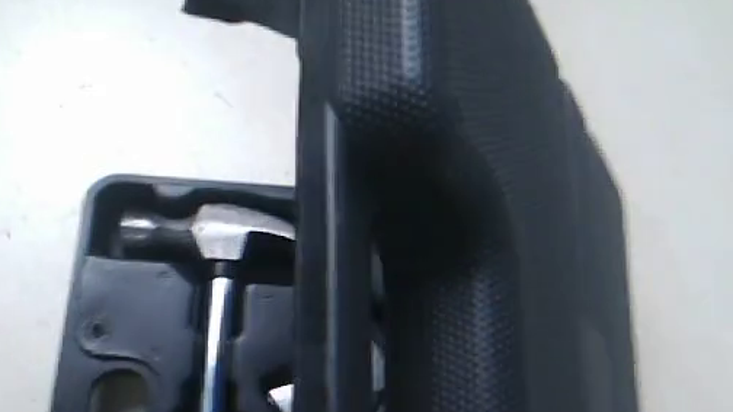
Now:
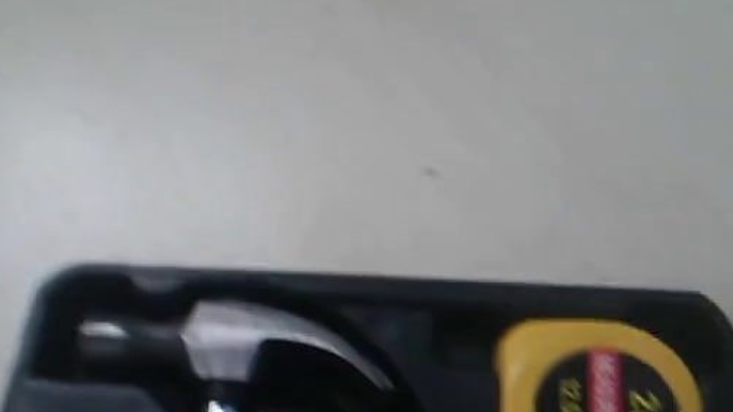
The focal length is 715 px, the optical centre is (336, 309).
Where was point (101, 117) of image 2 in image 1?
[260, 120]
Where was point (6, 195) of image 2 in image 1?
[186, 169]
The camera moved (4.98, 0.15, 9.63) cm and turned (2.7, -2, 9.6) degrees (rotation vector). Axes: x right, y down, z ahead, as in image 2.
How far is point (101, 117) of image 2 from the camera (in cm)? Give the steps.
In image 1: (260, 120)
Lens distortion: small
Corrected for the turn = (260, 120) rotated by (-2.7, 2, -9.6) degrees = (259, 169)
Disparity in x = 259 - 101 = 158 px
Pixels from centre = 259 - 336 = -77 px
Depth = (focal length * move right - pixels from centre * move ahead) / disparity = (715 * 4.98 - (-77) * 9.63) / 158 = (3560.7 - (-741.51)) / 158 = 4302.21 / 158 = 27.2 cm
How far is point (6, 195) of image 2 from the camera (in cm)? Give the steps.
In image 1: (186, 169)
Lens distortion: small
Corrected for the turn = (186, 169) rotated by (-2.7, 2, -9.6) degrees = (195, 229)
Disparity in x = 195 - 6 = 189 px
Pixels from centre = 195 - 336 = -141 px
Depth = (focal length * move right - pixels from centre * move ahead) / disparity = (715 * 4.98 - (-141) * 9.63) / 189 = (3560.7 - (-1357.83)) / 189 = 4918.53 / 189 = 26.0 cm
